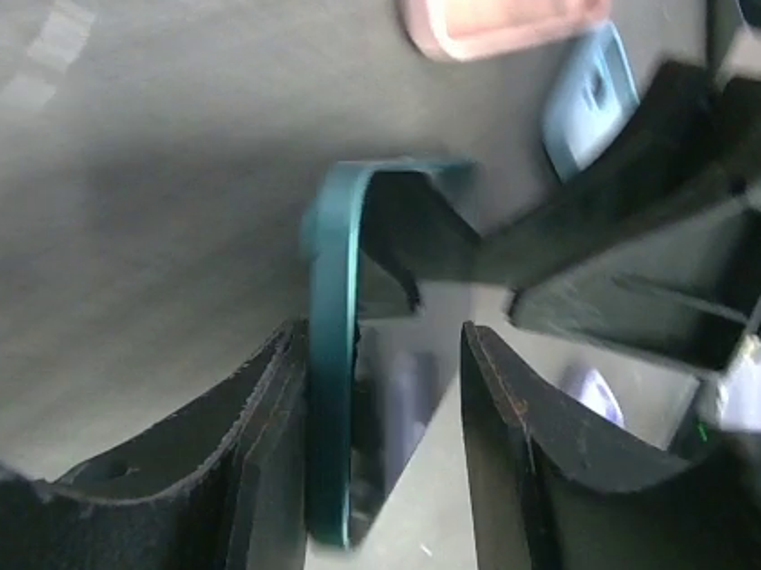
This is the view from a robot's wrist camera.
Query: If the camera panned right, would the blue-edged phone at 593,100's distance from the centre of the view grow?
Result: no
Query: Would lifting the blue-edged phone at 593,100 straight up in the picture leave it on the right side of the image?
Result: yes
